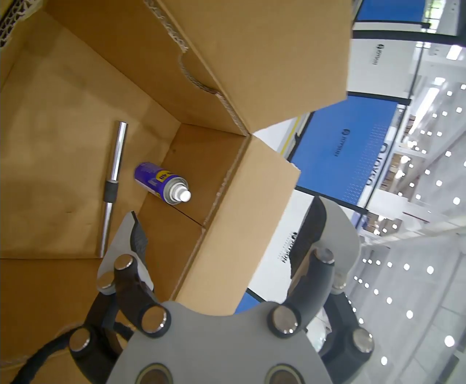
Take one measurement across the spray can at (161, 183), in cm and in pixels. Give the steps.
True span ≈ 4.1 cm
Endpoints: (155, 195), (169, 171)
Span in the image = √((169 − 155)² + (195 − 171)²) = 28 px
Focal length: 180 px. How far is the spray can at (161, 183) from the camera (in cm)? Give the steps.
Depth = focal length × true span / span in the image = 180 × 4.1 / 28 = 26.4 cm
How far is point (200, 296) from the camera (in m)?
0.277
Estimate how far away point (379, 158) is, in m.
1.986
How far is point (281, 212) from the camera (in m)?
0.317
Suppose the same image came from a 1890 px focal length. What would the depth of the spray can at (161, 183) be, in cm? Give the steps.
Depth = focal length × true span / span in the image = 1890 × 4.1 / 28 = 276.7 cm
